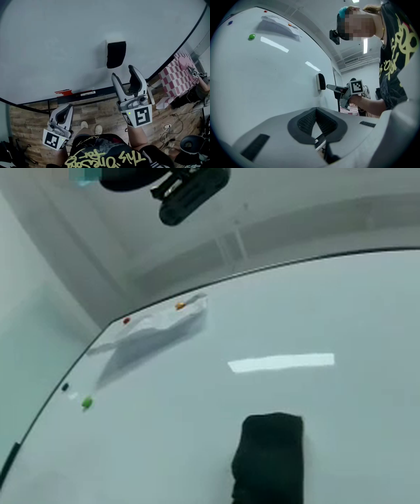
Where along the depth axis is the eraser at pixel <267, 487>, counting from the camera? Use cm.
10.5 centimetres
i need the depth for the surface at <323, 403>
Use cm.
17.9 centimetres
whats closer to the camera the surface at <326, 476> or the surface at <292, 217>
the surface at <326, 476>
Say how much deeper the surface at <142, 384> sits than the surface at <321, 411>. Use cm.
20.3 centimetres
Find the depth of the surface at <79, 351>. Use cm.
196.1 centimetres
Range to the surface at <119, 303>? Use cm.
248.6 centimetres
